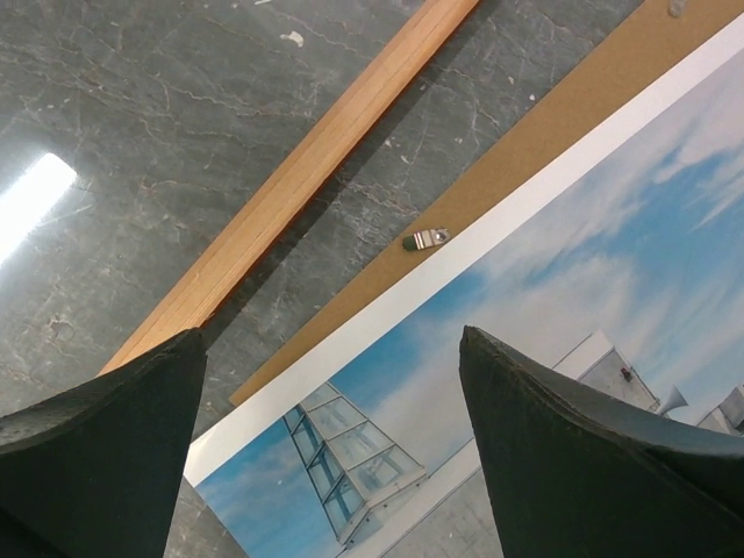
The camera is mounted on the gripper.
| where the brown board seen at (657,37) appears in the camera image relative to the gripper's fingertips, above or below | above |
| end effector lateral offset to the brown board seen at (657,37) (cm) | right: 16.6 |
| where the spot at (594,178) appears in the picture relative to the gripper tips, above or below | above |
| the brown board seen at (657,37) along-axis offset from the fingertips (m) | 0.176 |
